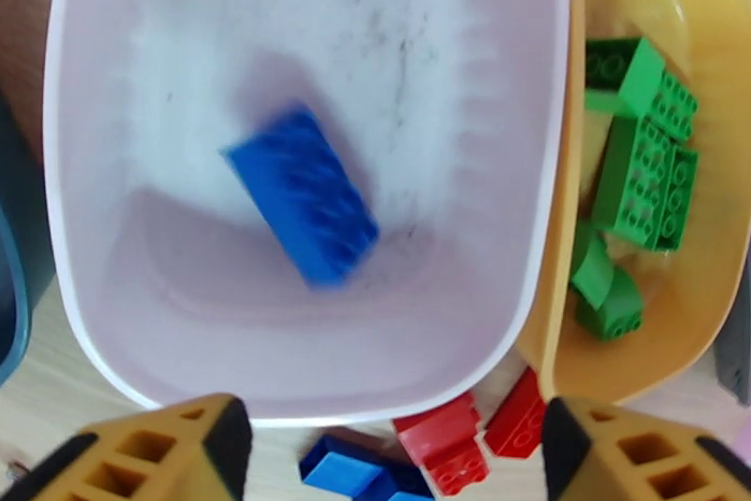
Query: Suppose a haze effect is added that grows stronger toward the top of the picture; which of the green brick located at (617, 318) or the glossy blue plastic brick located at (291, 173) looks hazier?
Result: the glossy blue plastic brick
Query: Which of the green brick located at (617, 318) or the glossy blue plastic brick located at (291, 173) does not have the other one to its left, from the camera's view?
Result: the glossy blue plastic brick
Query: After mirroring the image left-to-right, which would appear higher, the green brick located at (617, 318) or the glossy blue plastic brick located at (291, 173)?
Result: the glossy blue plastic brick
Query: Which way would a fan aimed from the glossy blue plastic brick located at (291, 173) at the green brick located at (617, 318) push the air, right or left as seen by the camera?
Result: right
